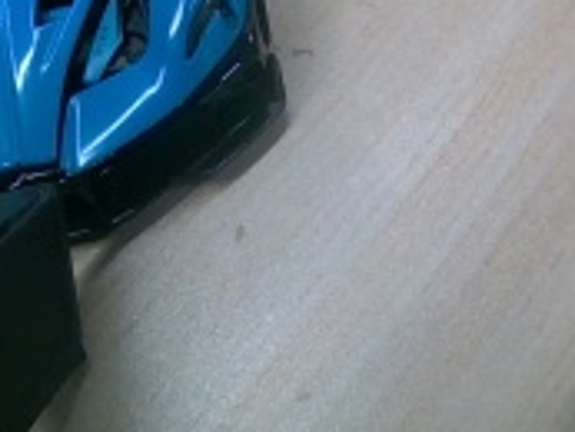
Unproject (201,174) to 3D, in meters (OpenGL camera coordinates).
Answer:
(-0.012, 0.006, -0.102)

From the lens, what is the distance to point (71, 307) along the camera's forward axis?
85mm

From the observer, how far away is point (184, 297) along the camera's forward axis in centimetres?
10.3

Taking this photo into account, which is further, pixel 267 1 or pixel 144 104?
pixel 267 1

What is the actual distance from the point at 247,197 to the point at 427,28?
42mm

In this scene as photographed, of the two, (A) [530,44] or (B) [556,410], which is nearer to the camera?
(B) [556,410]

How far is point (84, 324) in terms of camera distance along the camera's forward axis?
0.333ft

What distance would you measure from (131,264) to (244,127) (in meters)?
0.025

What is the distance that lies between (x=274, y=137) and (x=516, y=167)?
0.037 metres

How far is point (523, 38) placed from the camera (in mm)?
116

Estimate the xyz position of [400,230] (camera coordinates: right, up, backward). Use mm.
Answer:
(17, -2, -104)

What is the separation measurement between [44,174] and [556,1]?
0.087m

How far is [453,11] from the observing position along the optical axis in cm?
11.9

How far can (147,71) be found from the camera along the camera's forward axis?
0.311 ft

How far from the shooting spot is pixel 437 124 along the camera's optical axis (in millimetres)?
111

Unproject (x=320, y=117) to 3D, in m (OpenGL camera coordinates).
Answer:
(0.005, 0.015, -0.113)

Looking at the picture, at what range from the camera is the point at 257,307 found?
10.2cm

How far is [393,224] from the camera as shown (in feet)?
0.344

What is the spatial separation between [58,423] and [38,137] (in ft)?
0.121
